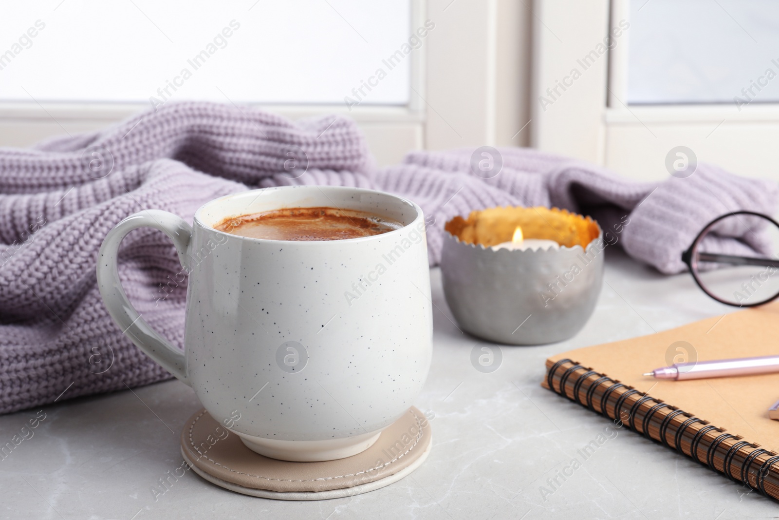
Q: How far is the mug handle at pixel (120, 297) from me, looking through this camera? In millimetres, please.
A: 452mm.
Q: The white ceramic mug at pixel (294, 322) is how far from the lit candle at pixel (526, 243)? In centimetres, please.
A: 20.3cm.
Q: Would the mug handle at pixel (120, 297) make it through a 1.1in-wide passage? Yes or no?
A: No.
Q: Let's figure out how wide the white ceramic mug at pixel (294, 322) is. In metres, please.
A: 0.106m.
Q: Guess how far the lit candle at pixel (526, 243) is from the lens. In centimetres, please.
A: 57.5cm.
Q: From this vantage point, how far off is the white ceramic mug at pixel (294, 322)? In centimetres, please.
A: 40.8cm.
